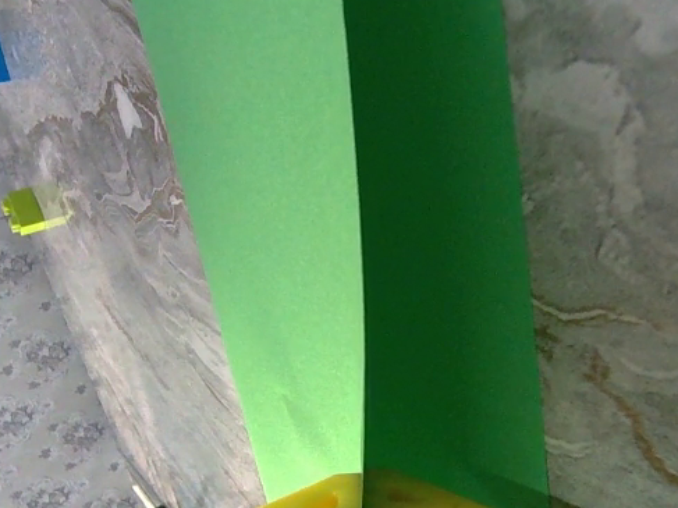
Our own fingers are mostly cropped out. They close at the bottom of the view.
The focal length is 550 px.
Q: In your own frame, how far and which ways do you need to move to touch the green paper located at (304,68)?
A: 0.010m left, then 0.067m up, then 0.027m forward
